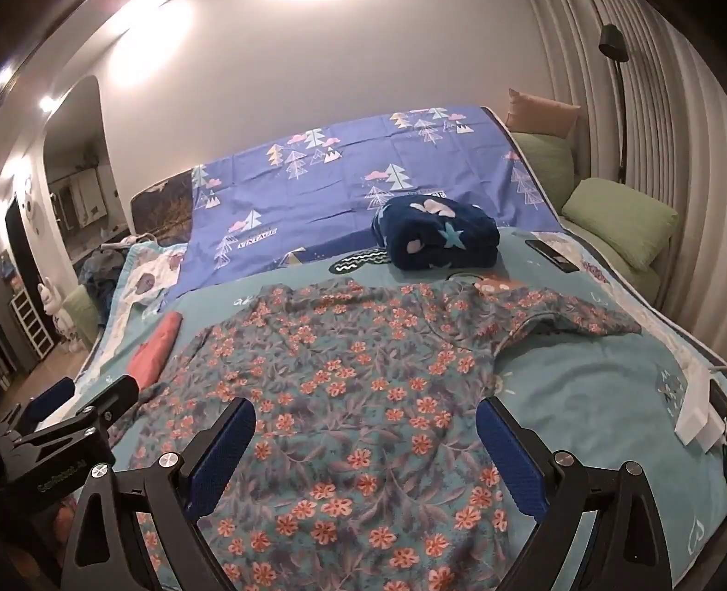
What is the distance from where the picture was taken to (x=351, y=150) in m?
1.117

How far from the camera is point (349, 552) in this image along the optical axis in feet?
0.443

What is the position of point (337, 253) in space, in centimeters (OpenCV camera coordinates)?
(-7.3, -12.1, 81.0)

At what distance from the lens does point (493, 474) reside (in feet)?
0.554

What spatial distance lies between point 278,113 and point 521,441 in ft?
5.071

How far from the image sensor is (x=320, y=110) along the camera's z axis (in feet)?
3.893

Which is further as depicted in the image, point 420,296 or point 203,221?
point 203,221

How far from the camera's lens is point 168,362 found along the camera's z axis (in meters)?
0.501

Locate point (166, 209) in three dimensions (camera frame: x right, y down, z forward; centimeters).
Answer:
(-100.3, -46.4, 115.8)

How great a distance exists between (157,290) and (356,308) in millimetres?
955

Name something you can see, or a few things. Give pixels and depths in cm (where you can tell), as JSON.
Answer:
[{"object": "white charger block", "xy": [697, 411]}, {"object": "small floral shirt", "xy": [346, 388], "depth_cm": 28.3}, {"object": "rolled navy star blanket", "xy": [438, 236], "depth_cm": 45.6}, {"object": "dark remote", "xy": [551, 257], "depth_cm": 57.6}, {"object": "folded coral garment", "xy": [155, 351], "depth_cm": 49.5}]

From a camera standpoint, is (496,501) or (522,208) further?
(522,208)

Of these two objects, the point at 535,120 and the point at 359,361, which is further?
the point at 535,120

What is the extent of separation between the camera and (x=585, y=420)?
0.620ft

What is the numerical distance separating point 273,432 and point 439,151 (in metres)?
1.173

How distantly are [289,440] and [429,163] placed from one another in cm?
110.4

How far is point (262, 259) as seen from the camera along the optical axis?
2.806ft

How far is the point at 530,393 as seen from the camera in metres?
0.232
